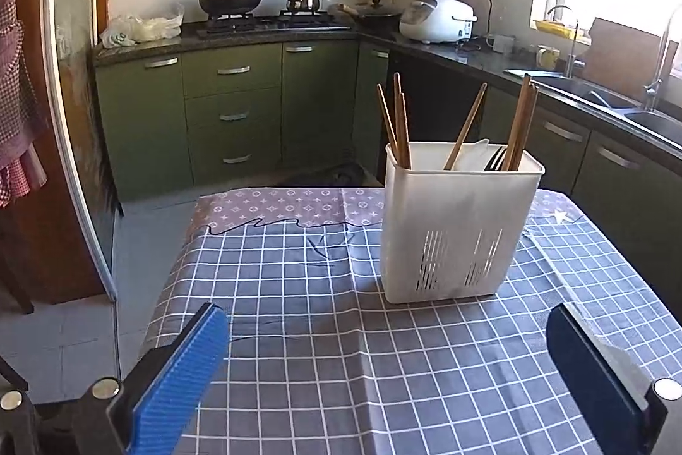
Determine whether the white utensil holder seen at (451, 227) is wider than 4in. Yes
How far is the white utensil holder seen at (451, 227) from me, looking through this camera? 350mm
